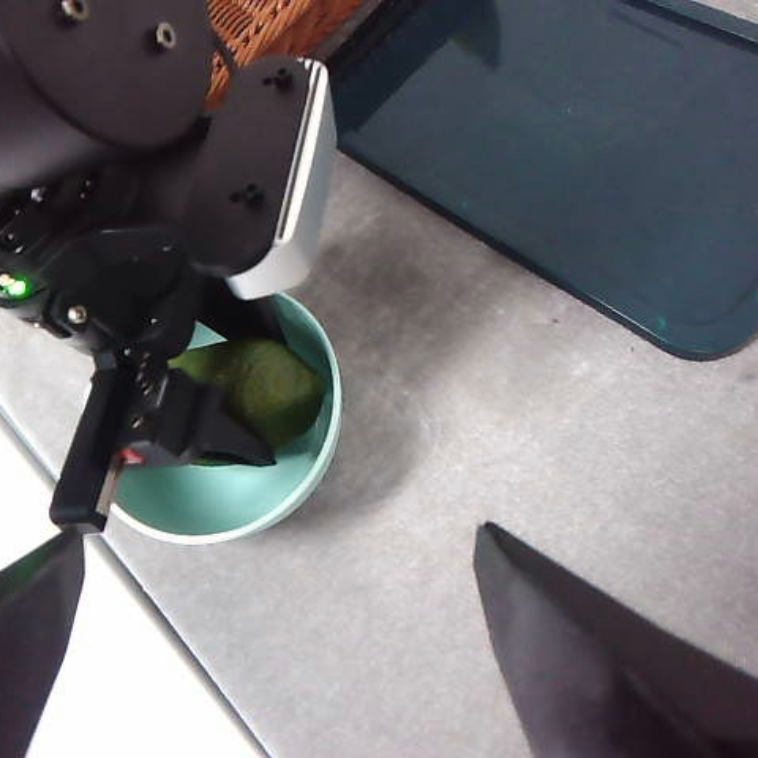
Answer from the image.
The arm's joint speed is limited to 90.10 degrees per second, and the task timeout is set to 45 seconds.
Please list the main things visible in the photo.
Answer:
Robot arm, gripper fingers, bowl, green item, dark tray, wicker basket, grey surface
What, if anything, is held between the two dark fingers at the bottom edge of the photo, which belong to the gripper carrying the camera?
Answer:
The gripper carrying the camera is not holding anything between its fingers.
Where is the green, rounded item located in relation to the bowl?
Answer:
The green, rounded item is inside the bowl.
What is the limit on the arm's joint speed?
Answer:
The arm's joint speed is limited to 90.10 degrees per second.
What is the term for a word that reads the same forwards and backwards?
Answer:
A palindrome
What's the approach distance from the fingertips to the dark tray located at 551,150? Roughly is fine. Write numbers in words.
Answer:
eleven inches
